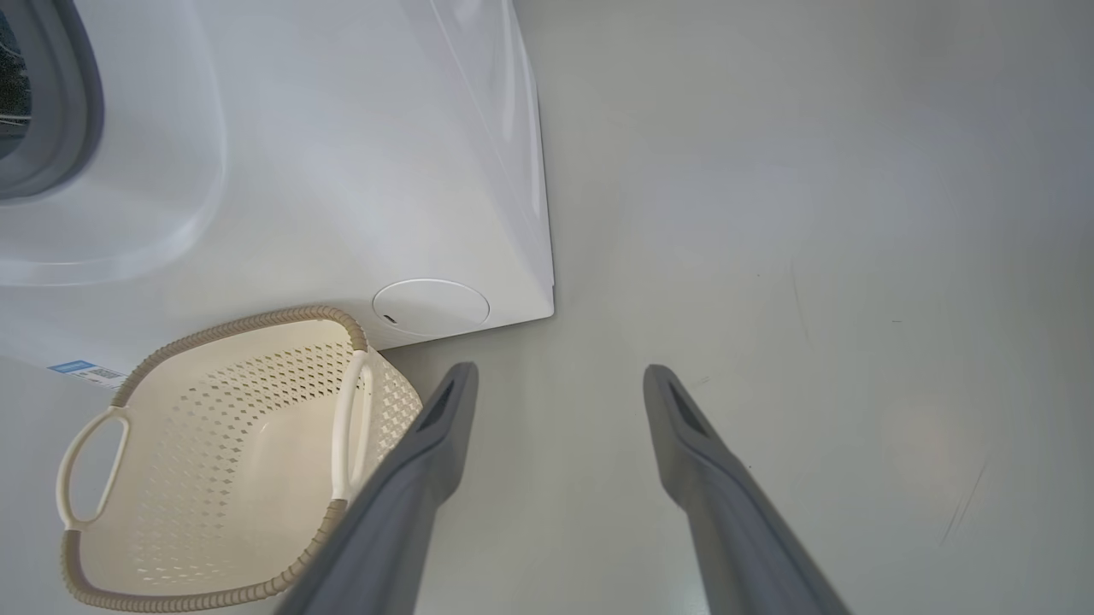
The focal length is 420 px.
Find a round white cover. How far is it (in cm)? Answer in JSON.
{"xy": [432, 306], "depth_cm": 37.9}
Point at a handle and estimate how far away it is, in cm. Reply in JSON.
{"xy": [86, 461], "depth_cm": 34.6}
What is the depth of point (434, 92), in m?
0.210
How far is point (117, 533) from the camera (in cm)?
33.9
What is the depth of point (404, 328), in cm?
40.8
